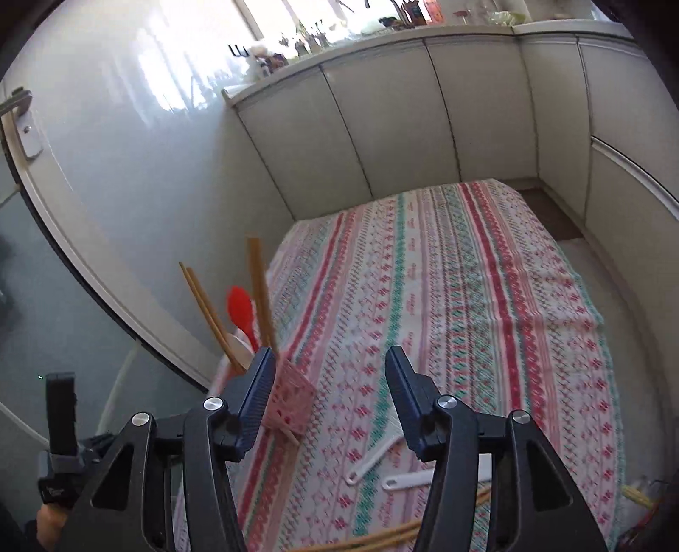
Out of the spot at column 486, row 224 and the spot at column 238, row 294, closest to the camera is the spot at column 238, row 294.
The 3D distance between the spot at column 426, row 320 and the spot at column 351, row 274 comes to 176 mm.
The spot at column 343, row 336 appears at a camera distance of 386 mm.
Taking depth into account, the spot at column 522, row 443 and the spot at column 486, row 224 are 480 mm apart.
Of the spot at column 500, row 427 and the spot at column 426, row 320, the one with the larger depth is the spot at column 426, row 320.
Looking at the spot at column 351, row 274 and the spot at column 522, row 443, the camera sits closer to the spot at column 522, row 443.
